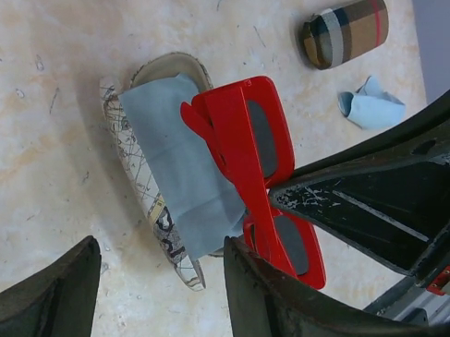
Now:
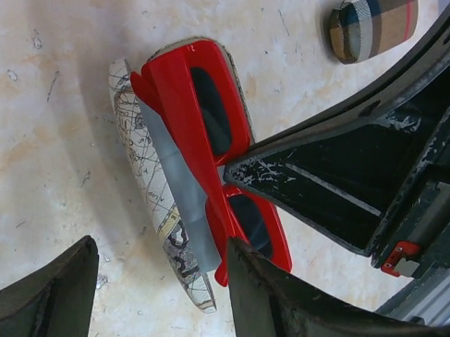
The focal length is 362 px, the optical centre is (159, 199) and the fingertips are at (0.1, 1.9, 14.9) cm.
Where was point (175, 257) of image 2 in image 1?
[163, 239]
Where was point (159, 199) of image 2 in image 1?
[146, 189]
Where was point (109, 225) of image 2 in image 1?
[107, 218]
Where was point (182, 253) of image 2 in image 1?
[169, 235]
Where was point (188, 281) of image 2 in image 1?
[177, 260]
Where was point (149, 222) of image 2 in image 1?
[141, 214]
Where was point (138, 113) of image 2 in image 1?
[123, 116]
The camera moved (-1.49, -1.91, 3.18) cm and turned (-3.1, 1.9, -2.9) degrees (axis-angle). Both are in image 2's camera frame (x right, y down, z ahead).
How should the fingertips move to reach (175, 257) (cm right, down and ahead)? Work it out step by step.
Same point in image 1: (163, 239)
Lens distortion: small
With the camera's turn undone = (163, 239) rotated by (3.1, -1.9, 2.9) degrees = (149, 219)
Disparity in y = 219 - 257 = -38 px
Pixels from centre = 219 - 199 = 20 px
Depth = (focal length * move down - pixels from centre * move ahead) / disparity = (362 * (-1.91) - 20 * 3.18) / (-38) = (-691.42 - 63.6) / (-38) = -755.02 / (-38) = 19.9 cm
Right of the camera = (x - centre x) * depth / focal length = (175 - 159) * 19.9 / 362 = 0.9 cm
Down from the camera = (y - centre y) * depth / focal length = (257 - 199) * 19.9 / 362 = 3.2 cm
From the fingertips = (right, down, depth) - fingertips = (0.9, 3.2, 19.9) - (0.1, 1.9, 14.9) = (0.8, 1.3, 5.0) cm
Between the fingers? no
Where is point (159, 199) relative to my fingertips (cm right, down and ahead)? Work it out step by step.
Same point in image 1: (146, 189)
Lens distortion: small
With the camera's turn undone = (146, 189) rotated by (3.1, -1.9, 2.9) degrees = (135, 168)
Disparity in y = 168 - 199 = -31 px
Pixels from centre = 168 - 199 = -31 px
Depth = (focal length * move down - pixels from centre * move ahead) / disparity = (362 * (-1.91) - (-31) * 3.18) / (-31) = (-691.42 - (-98.58)) / (-31) = -592.84 / (-31) = 19.1 cm
Right of the camera = (x - centre x) * depth / focal length = (159 - 159) * 19.1 / 362 = 0.0 cm
Down from the camera = (y - centre y) * depth / focal length = (199 - 199) * 19.1 / 362 = 0.0 cm
From the fingertips = (right, down, depth) - fingertips = (0.0, 0.0, 19.1) - (0.1, 1.9, 14.9) = (-0.1, -1.9, 4.2) cm
Between the fingers? no
